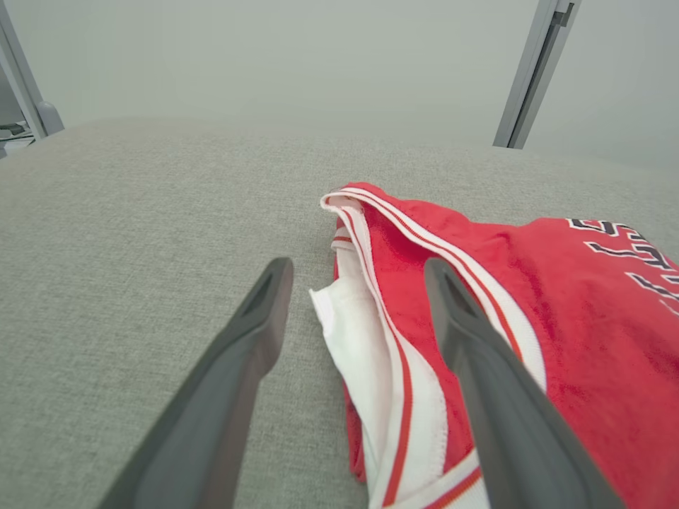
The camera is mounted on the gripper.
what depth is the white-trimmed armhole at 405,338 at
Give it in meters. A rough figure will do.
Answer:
It's about 0.15 m away.
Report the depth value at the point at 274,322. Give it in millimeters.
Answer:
It's roughly 88 mm from the lens.
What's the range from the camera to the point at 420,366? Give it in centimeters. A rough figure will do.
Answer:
14 cm, roughly.
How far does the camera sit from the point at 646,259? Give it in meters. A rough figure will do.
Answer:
Its depth is about 0.18 m.
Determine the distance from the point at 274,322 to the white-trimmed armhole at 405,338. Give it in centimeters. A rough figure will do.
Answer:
It comes to 8 cm.
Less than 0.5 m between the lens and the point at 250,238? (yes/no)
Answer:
yes
